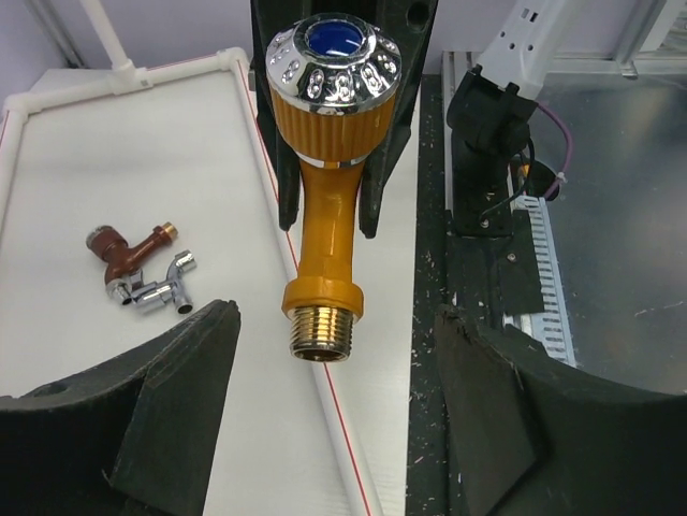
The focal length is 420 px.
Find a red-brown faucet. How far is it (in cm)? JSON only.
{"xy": [122, 258], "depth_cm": 50.4}
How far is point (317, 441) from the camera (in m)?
0.396
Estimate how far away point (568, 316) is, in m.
0.451
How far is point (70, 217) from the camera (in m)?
0.574
